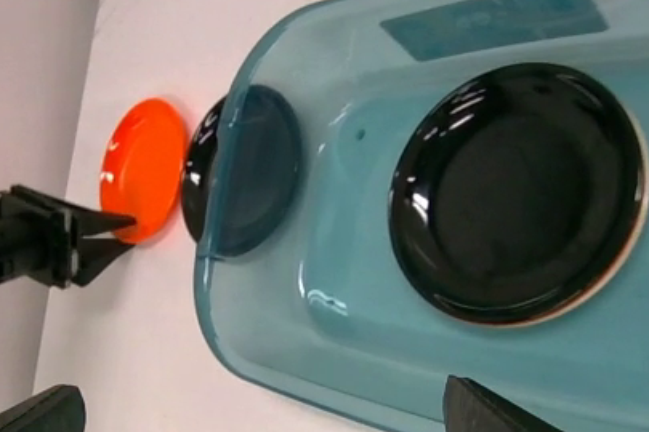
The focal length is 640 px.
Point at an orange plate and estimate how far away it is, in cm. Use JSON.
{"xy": [141, 172], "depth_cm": 67.1}
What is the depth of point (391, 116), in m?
0.46
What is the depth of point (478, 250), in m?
0.37
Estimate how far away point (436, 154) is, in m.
0.39
